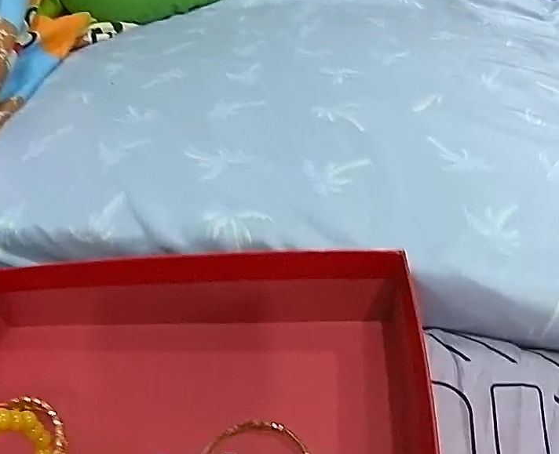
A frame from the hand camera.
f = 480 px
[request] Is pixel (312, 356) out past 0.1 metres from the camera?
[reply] yes
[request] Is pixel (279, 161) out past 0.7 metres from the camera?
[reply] no
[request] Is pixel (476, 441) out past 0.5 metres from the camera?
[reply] no
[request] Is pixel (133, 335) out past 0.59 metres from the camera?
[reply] no
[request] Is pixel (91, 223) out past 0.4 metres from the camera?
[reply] no
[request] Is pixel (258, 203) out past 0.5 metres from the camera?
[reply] no
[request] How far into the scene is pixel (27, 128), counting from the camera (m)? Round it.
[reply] 0.44 metres
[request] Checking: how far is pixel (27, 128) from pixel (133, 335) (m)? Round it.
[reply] 0.29 metres
